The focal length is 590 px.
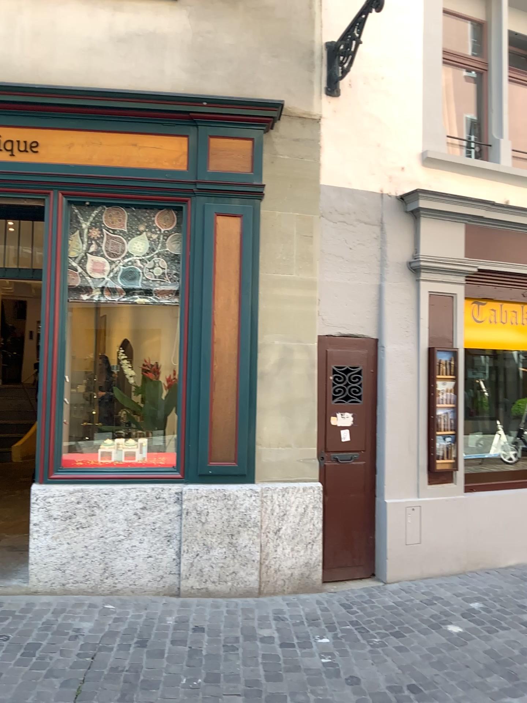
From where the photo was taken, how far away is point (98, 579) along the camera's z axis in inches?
162

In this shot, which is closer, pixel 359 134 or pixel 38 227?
pixel 38 227

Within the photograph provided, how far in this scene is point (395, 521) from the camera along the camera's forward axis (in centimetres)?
461

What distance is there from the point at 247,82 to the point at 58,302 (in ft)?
7.13

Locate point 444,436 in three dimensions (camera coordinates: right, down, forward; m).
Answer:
(1.49, 0.72, 4.85)

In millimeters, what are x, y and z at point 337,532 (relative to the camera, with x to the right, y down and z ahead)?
(570, 1431, 4578)

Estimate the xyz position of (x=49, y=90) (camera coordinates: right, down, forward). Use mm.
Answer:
(-1502, -1806, 4090)

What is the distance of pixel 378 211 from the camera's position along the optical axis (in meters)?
4.76

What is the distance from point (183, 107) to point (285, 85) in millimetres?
858

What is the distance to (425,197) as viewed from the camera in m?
4.81

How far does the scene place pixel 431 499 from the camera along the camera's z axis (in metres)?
4.77

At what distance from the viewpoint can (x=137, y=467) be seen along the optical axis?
4.31 meters

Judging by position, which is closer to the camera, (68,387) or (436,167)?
(68,387)

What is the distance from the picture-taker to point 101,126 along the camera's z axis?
4238mm

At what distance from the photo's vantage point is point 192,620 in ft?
12.2

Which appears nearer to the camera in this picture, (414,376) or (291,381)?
(291,381)

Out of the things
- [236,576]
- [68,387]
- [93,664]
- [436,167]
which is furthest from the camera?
[436,167]

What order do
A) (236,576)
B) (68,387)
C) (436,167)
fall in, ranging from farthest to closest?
(436,167)
(68,387)
(236,576)

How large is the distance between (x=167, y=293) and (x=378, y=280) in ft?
5.55

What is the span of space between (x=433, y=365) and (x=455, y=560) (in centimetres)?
160

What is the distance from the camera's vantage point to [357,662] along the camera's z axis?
3303mm

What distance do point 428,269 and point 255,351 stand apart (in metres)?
1.63

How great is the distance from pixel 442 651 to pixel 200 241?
3.11 meters
